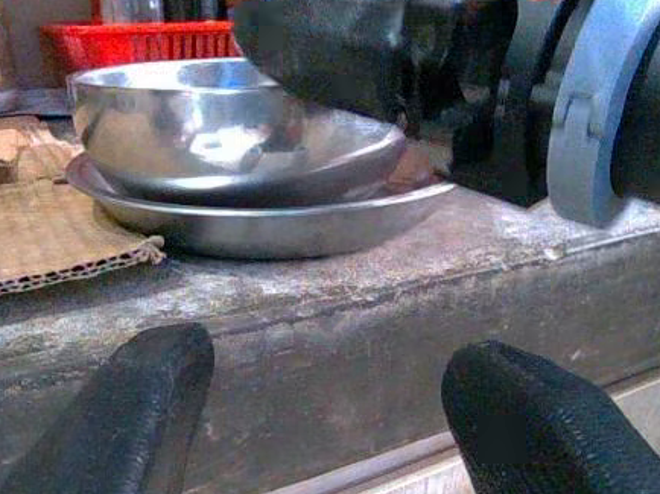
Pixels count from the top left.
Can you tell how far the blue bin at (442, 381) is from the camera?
The camera can't see the blue bin from here.
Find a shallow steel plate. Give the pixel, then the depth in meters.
(254, 222), 0.207 metres
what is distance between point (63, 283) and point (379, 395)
Taking depth into account, point (63, 283) and point (379, 395) are 0.122 metres apart.
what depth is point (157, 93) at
The camera sees point (157, 93) at a depth of 0.198 metres.
